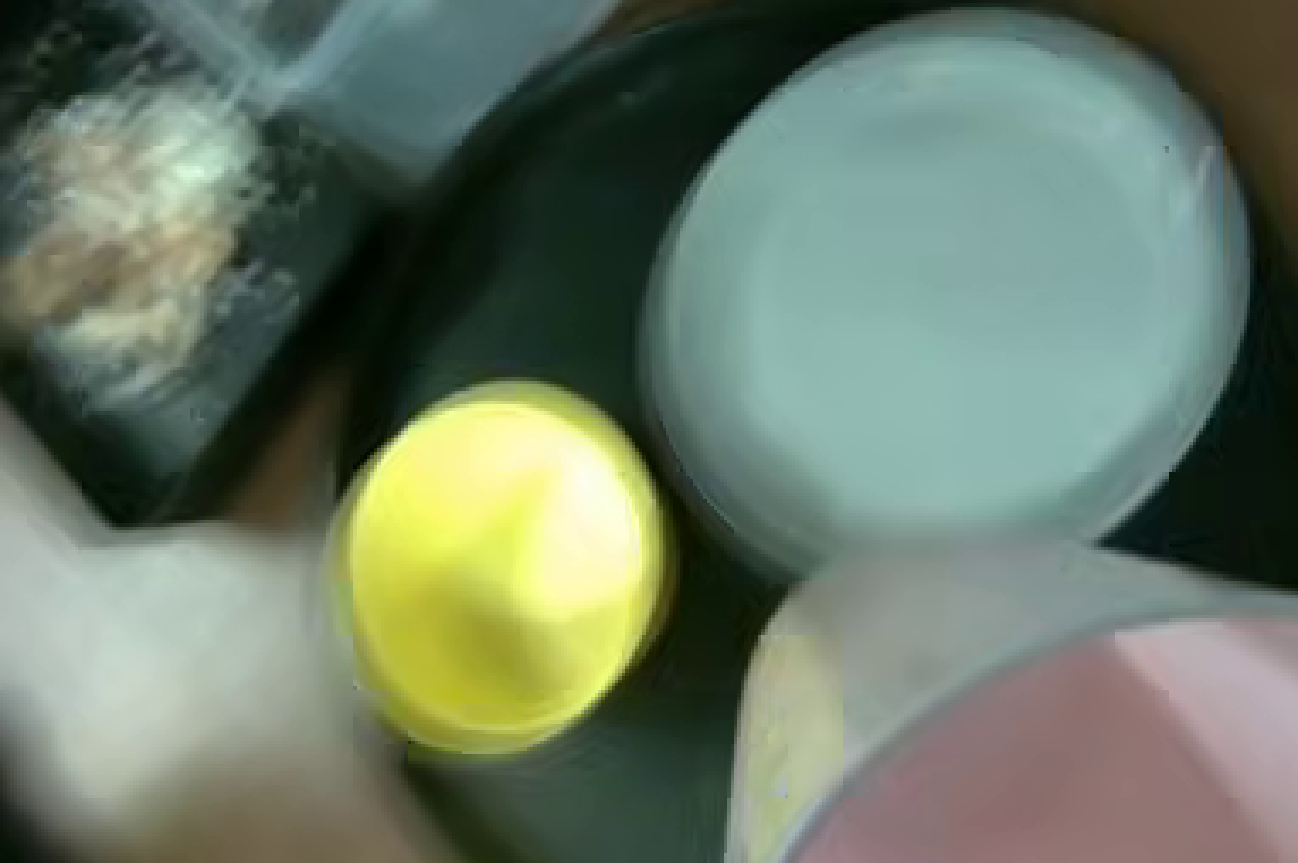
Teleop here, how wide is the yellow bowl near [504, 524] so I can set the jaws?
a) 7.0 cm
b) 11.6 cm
b
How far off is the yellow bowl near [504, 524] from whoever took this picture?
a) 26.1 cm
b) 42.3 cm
b
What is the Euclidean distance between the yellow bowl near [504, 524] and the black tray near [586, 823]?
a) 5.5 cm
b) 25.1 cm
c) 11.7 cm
c
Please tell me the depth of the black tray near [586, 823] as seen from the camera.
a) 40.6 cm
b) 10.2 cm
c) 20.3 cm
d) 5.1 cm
a
